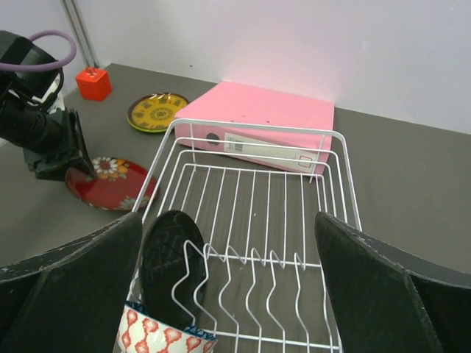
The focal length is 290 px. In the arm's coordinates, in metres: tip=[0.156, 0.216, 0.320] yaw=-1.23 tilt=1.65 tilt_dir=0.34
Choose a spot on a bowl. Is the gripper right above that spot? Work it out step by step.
Bowl: pixel (141, 334)
Spot straight below the gripper: below the picture
Gap right in the picture ≈ -0.087 m
Gap up in the picture ≈ -0.003 m
Picture right, in the arm's axes = (cos(yaw), sin(yaw)) = (cos(-1.23), sin(-1.23)) = (0.334, -0.942)
Picture up, in the arm's axes = (-sin(yaw), cos(yaw)) = (0.942, 0.334)
Move = gap right × picture right + gap up × picture up = -0.087 × (0.334, -0.942) + (-0.003) × (0.942, 0.334) = (-0.032, 0.081) m
Target = tip + move = (0.156, 0.216) + (-0.032, 0.081) = (0.124, 0.297) m
Length of the move = √((-0.032)² + 0.081²) = 0.087 m
Lined up (within 0.02 m)? 0.087 ≥ 0.02, so no
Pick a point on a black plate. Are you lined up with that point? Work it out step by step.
Black plate: pixel (163, 268)
Spot straight below the gripper: below the picture
Gap right in the picture ≈ -0.084 m
Gap up in the picture ≈ 0.078 m
Picture right, in the arm's axes = (cos(yaw), sin(yaw)) = (cos(-1.23), sin(-1.23)) = (0.334, -0.942)
Picture up, in the arm's axes = (-sin(yaw), cos(yaw)) = (0.942, 0.334)
Move = gap right × picture right + gap up × picture up = -0.084 × (0.334, -0.942) + 0.078 × (0.942, 0.334) = (0.045, 0.105) m
Target = tip + move = (0.156, 0.216) + (0.045, 0.105) = (0.201, 0.321) m
Length of the move = √(0.045² + 0.105²) = 0.114 m
Lined up (within 0.02 m)? 0.114 ≥ 0.02, so no
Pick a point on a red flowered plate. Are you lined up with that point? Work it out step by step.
Red flowered plate: pixel (115, 190)
Spot straight below the gripper: below the picture
Gap right in the picture ≈ -0.216 m
Gap up in the picture ≈ 0.267 m
Picture right, in the arm's axes = (cos(yaw), sin(yaw)) = (cos(-1.23), sin(-1.23)) = (0.334, -0.942)
Picture up, in the arm's axes = (-sin(yaw), cos(yaw)) = (0.942, 0.334)
Move = gap right × picture right + gap up × picture up = -0.216 × (0.334, -0.942) + 0.267 × (0.942, 0.334) = (0.179, 0.293) m
Target = tip + move = (0.156, 0.216) + (0.179, 0.293) = (0.335, 0.509) m
Length of the move = √(0.179² + 0.293²) = 0.343 m
Lined up (within 0.02 m)? 0.343 ≥ 0.02, so no
